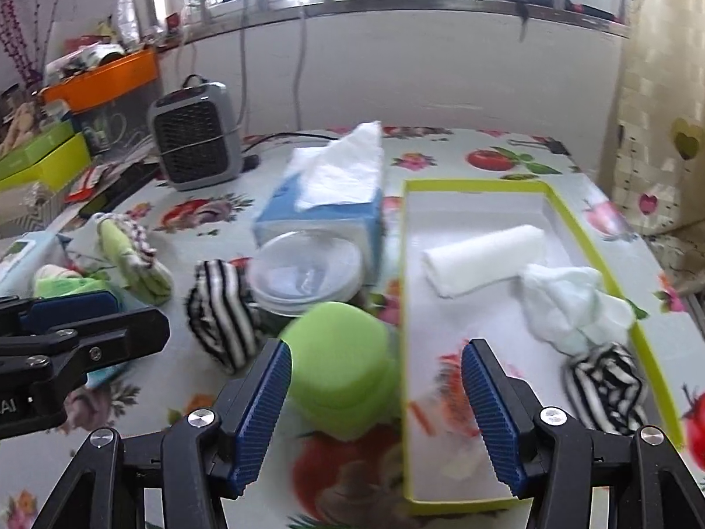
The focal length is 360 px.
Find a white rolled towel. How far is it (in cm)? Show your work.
Position in the image: (484, 258)
Endpoints: (479, 234), (493, 283)
Size in pixels = √((493 − 479)² + (283 − 234)²) = 51 px
Real size ≈ 3.9 cm
Depth = focal length × real size ÷ size in pixels = 360 × 3.9 ÷ 51 = 27.5 cm
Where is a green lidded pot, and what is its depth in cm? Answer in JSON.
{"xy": [341, 372], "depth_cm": 15.0}
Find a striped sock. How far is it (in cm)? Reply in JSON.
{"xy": [606, 387], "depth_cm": 16.1}
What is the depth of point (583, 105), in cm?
55.0
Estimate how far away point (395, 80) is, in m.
0.605
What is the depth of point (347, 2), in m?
0.531
